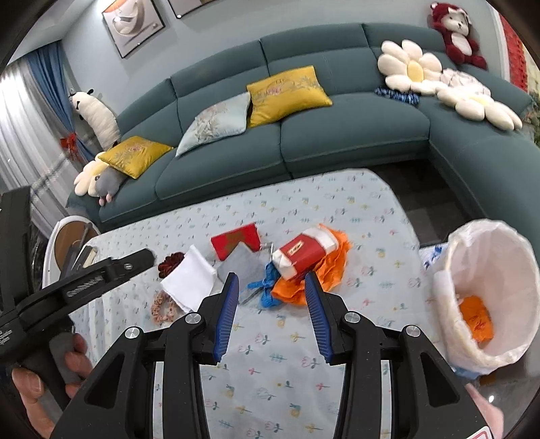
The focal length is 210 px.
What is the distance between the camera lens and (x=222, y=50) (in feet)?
3.433

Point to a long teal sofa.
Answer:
(338, 135)

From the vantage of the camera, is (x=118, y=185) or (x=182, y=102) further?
(x=182, y=102)

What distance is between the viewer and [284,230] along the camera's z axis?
0.404 m

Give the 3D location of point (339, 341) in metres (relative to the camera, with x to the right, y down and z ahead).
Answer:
(0.027, 0.045, 0.071)

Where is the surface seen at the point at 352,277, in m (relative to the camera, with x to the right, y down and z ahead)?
(0.123, 0.076, 0.296)

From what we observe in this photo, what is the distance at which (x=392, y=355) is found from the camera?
6.4 centimetres

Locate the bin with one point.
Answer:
(496,290)

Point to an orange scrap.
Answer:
(476, 317)

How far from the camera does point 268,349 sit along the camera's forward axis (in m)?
0.262

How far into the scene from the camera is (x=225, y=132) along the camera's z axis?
94.1 cm

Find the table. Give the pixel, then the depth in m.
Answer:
[304,355], 0.242 m

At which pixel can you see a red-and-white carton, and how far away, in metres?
(304, 253), 0.282 metres

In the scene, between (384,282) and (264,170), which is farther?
(264,170)

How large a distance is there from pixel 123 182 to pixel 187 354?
152.4 centimetres

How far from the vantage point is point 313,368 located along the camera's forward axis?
22.5cm

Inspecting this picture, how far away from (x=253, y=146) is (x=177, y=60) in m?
1.140

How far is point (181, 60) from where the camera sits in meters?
1.098

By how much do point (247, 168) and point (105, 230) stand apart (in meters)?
1.272

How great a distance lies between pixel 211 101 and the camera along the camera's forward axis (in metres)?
1.185

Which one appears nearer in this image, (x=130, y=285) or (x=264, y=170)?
(x=130, y=285)

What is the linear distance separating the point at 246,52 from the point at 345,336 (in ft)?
5.041
